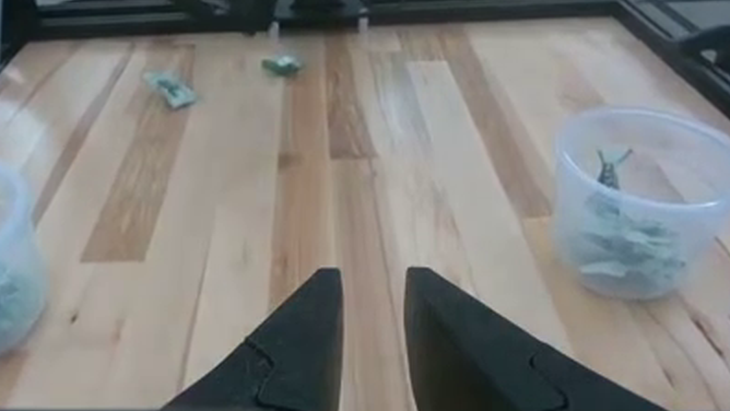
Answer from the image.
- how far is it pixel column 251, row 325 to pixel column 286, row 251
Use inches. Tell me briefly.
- Pixel column 251, row 325 and pixel column 286, row 251 sit about 2.7 inches from each other.
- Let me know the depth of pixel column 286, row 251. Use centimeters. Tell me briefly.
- The distance between the lens and pixel column 286, row 251 is 41.8 centimeters.
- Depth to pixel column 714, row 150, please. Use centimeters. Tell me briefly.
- Looking through the camera, pixel column 714, row 150 is about 38.3 centimeters away.
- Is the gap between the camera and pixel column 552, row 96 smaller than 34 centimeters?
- No
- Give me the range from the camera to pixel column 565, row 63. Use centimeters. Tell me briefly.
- Measured from the camera, pixel column 565, row 63 is 66.0 centimeters away.
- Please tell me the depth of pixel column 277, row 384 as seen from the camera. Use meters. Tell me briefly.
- In camera coordinates, pixel column 277, row 384 has a depth of 0.064 meters.
